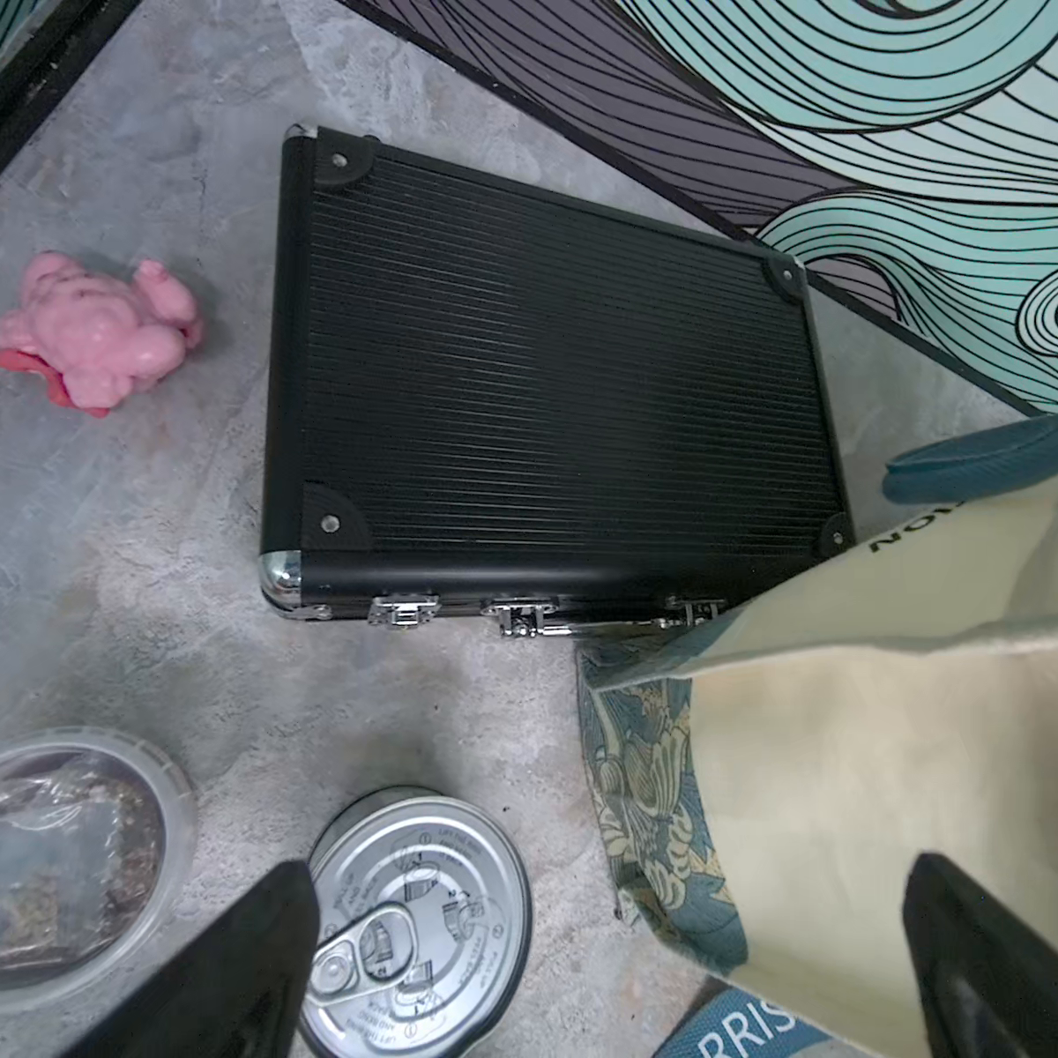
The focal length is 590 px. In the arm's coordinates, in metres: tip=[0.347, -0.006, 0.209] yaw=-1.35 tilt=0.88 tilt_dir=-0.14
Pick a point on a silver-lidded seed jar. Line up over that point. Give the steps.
Silver-lidded seed jar: at (433, 908)
Spot straight below the gripper: (469, 816)
Offset right in the image ≈ -0.010 m
Offset up in the image ≈ -0.025 m
Image right, in the arm's axes = (cos(yaw), sin(yaw)) = (cos(-1.35), sin(-1.35)) = (0.219, -0.976)
Image up, in the arm's axes = (-sin(yaw), cos(yaw)) = (0.976, 0.219)
Move = offset right * image right + offset up * image up = -0.010 * (0.219, -0.976) + (-0.025) * (0.976, 0.219) = (-0.027, 0.004) m
Target = tip + move = (0.347, -0.006) + (-0.027, 0.004) = (0.320, -0.002) m
Distance to move = sqrt((-0.027)^2 + 0.004^2) = 0.027 m
Lined up before the move (within 0.02 m)? 0.027 >= 0.02, so no
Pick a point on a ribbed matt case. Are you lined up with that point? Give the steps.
Ribbed matt case: at (552, 393)
Spot straight below the gripper: (469, 816)
Offset right in the image ≈ 0.028 m
Offset up in the image ≈ 0.167 m
Image right, in the arm's axes = (cos(yaw), sin(yaw)) = (cos(-1.35), sin(-1.35)) = (0.219, -0.976)
Image up, in the arm's axes = (-sin(yaw), cos(yaw)) = (0.976, 0.219)
Move = offset right * image right + offset up * image up = 0.028 * (0.219, -0.976) + 0.167 * (0.976, 0.219) = (0.169, 0.009) m
Target = tip + move = (0.347, -0.006) + (0.169, 0.009) = (0.516, 0.003) m
Distance to move = sqrt(0.169^2 + 0.009^2) = 0.169 m
Lined up (within 0.02 m)? 0.169 >= 0.02, so no
